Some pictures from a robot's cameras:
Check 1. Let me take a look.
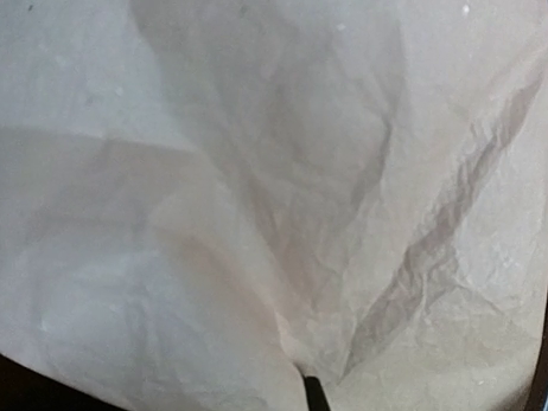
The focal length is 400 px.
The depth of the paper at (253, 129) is 9 centimeters.
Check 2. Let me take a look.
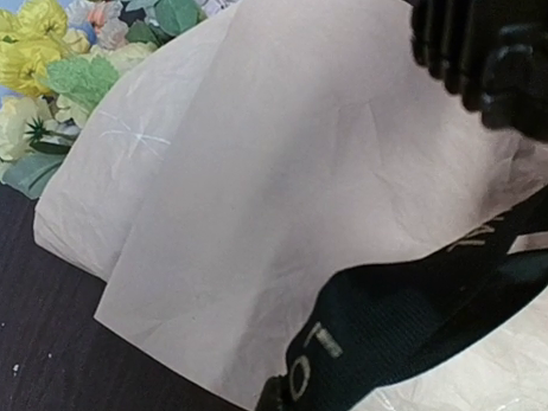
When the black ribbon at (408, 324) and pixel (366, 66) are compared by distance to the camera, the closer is the black ribbon at (408, 324).
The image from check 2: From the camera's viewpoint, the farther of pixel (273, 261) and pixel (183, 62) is pixel (183, 62).
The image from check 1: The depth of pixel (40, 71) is 7 centimeters.
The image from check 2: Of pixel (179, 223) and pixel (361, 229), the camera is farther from pixel (179, 223).
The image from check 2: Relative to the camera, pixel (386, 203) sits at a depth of 15 centimeters.
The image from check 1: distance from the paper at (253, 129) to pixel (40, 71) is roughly 5 centimeters
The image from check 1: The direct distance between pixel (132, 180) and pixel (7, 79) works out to 3 centimeters.
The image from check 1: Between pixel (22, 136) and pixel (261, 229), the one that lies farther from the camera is pixel (261, 229).
